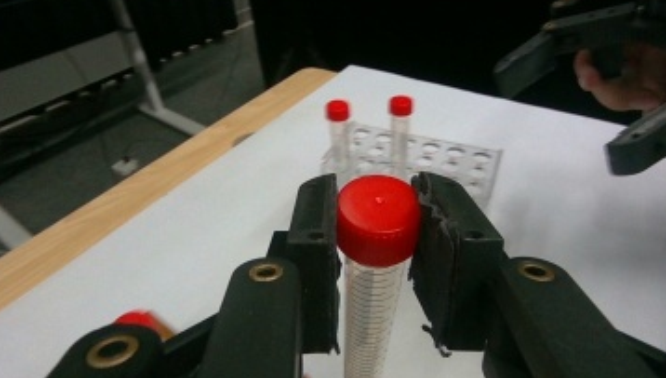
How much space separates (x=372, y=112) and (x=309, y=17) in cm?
107.0

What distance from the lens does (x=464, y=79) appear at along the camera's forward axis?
3.577 ft

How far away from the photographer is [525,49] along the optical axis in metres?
0.258

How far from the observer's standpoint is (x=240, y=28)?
273.6cm

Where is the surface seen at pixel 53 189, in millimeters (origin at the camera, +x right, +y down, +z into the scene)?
(-1056, 0, 1529)

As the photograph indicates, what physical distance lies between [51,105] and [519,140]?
7.240 feet

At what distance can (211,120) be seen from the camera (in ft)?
5.951

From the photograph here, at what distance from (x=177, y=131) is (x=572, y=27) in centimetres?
174.5

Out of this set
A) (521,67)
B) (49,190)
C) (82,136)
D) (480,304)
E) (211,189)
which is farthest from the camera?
(82,136)

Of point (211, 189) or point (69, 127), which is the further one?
point (69, 127)

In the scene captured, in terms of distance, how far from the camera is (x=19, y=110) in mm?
1494

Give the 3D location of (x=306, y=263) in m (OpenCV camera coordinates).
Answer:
(-0.005, 0.014, 0.074)

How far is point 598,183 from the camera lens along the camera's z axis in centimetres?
43.8

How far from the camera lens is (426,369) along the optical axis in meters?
0.295

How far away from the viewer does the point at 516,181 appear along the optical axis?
1.479 feet

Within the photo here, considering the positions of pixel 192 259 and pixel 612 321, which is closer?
pixel 612 321

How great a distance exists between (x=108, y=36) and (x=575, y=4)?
5.882 ft

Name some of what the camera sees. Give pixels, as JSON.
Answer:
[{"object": "clear tube", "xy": [369, 326]}]
